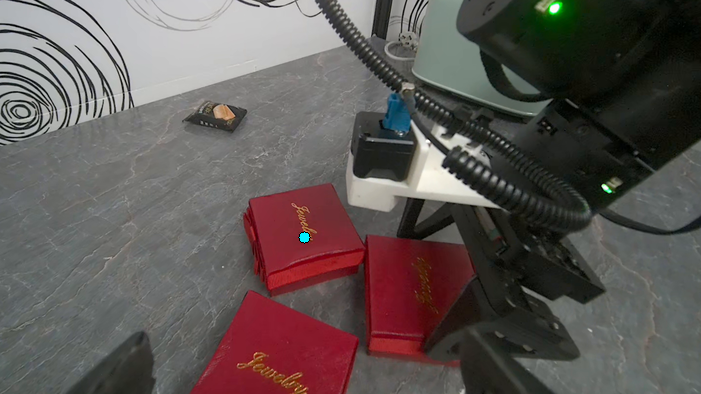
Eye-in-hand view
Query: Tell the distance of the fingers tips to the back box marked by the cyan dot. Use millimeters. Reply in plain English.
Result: The back box marked by the cyan dot is 187 millimetres away.
